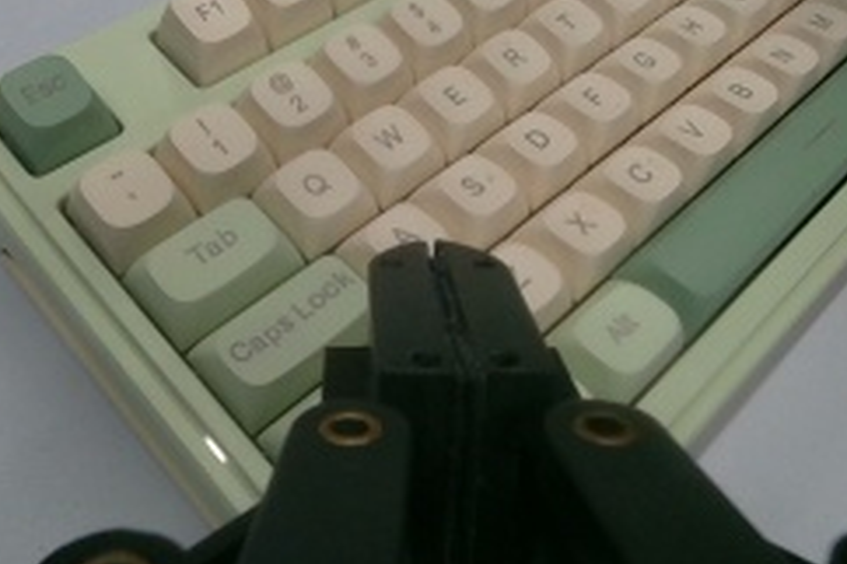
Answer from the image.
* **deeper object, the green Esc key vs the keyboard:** the keyboard
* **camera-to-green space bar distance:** 6in
